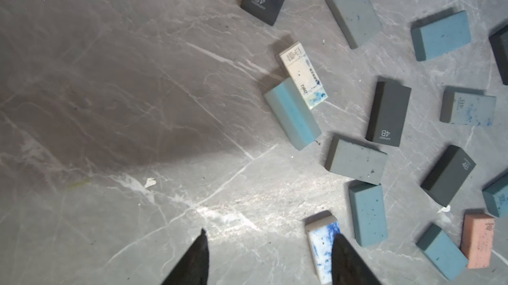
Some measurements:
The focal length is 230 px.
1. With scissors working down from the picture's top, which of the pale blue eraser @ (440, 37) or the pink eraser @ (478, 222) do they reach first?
The pale blue eraser.
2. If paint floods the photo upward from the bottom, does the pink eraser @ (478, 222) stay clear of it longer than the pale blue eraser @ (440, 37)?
No.
